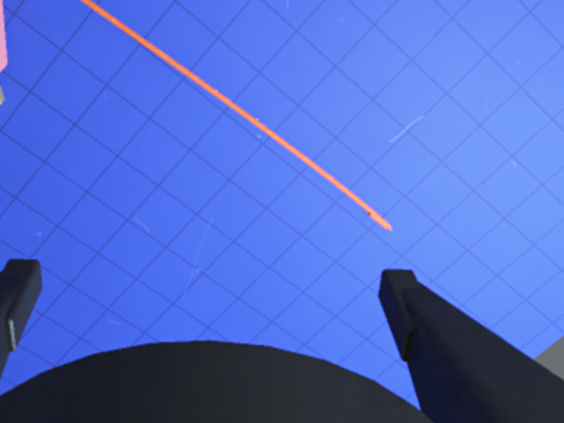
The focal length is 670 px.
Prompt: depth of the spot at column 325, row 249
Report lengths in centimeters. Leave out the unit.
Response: 47.7

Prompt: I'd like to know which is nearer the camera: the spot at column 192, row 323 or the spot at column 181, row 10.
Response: spot at column 181, row 10

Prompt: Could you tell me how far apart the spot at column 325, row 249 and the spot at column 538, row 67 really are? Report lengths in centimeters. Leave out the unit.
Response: 18.0

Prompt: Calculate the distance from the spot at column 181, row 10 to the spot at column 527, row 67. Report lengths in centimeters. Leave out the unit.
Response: 21.8

